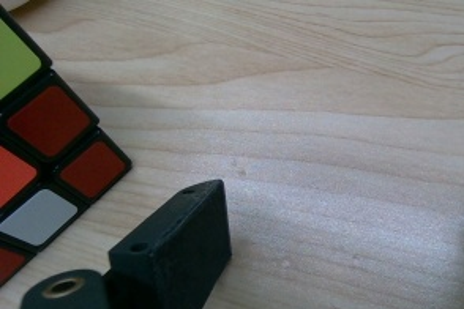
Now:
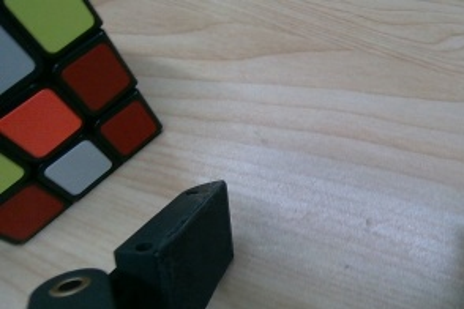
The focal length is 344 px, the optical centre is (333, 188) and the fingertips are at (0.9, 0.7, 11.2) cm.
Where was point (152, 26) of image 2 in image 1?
[118, 50]
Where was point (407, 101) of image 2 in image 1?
[392, 121]
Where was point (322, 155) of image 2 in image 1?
[305, 184]
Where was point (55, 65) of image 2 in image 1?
[0, 115]
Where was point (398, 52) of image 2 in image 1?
[380, 68]
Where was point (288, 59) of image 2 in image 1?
[264, 80]
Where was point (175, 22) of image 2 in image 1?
[144, 45]
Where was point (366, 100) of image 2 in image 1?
[349, 121]
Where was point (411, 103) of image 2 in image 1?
[395, 122]
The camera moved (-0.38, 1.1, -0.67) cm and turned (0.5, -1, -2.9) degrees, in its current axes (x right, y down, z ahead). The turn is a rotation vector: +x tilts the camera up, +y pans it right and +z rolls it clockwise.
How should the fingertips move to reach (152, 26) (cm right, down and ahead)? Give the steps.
Match in image 1: (118, 50)
Lens distortion: small
Without the rotation = (118, 50) rotated by (-0.5, 1, 2.9) degrees = (134, 45)
Parallax in y = 45 − 26 = 19 px
Pixels from centre = 45 − 188 = -143 px
Depth = (focal length × move down − pixels from centre × move ahead) ÷ parallax = (344 × 1.1 − (-143) × (-0.67)) ÷ 19 = (378.4 − 95.81) ÷ 19 = 282.59 ÷ 19 = 14.9 cm
Right of the camera ≈ -8.0 cm
Down from the camera ≈ -7.1 cm
Offset = (right, down, depth) − fingertips = (-8.0, -7.1, 14.9) − (0.9, 0.7, 11.2) = (-8.9, -7.8, 3.7) cm
Between the fingers? no
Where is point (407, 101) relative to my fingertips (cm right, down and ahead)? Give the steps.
Match in image 1: (392, 121)
Lens distortion: small
Without the rotation = (392, 121) rotated by (-0.5, 1, 2.9) degrees = (401, 127)
Parallax in y = 127 − 101 = 26 px
Pixels from centre = 127 − 188 = -61 px
Depth = (focal length × move down − pixels from centre × move ahead) ÷ parallax = (344 × 1.1 − (-61) × (-0.67)) ÷ 26 = (378.4 − 40.87) ÷ 26 = 337.53 ÷ 26 = 13.0 cm
Right of the camera = (x − centre x) × depth ÷ focal length = (407 − 333) × 13.0 ÷ 344 = 2.8 cm
Down from the camera = (y − centre y) × depth ÷ focal length = (101 − 188) × 13.0 ÷ 344 = -3.3 cm
Offset = (right, down, depth) − fingertips = (2.8, -3.3, 13.0) − (0.9, 0.7, 11.2) = (1.9, -4.0, 1.8) cm
Between the fingers? no
